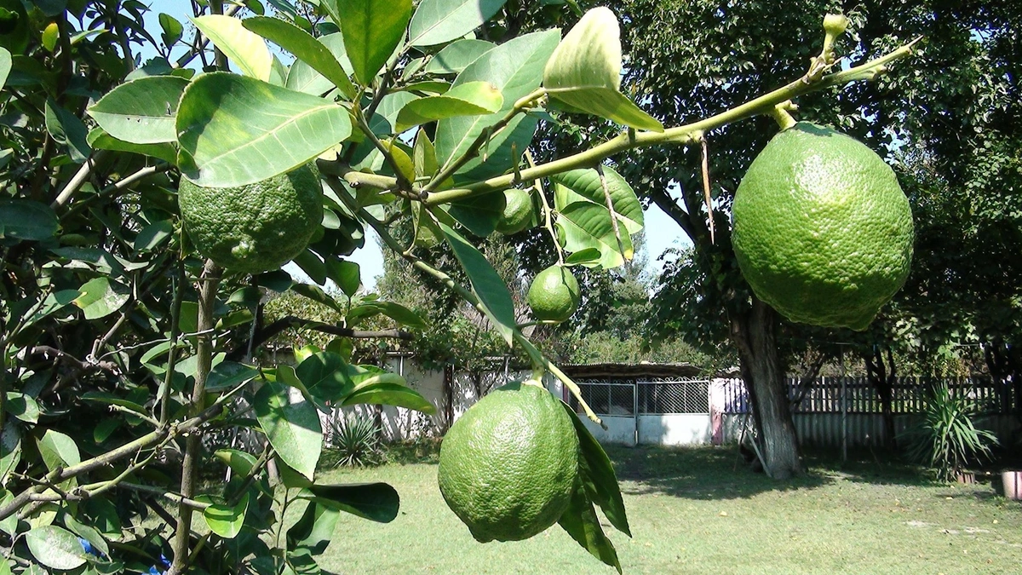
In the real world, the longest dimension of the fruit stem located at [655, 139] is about 27.1 cm.
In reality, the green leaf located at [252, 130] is 4.5 cm wide.
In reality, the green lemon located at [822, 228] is 8.9 cm wide.
